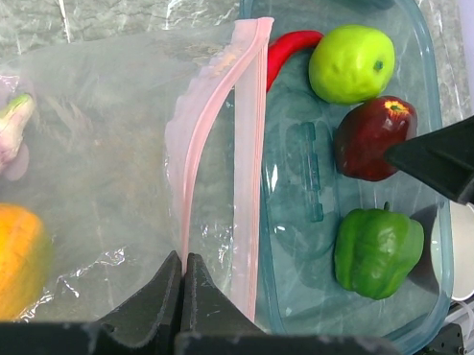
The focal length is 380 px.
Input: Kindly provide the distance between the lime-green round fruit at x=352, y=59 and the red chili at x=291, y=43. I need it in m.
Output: 0.060
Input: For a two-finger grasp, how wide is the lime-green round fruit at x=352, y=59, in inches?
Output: 3.1
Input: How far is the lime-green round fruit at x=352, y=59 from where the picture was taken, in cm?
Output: 34.7
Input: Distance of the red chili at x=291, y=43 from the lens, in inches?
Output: 14.2
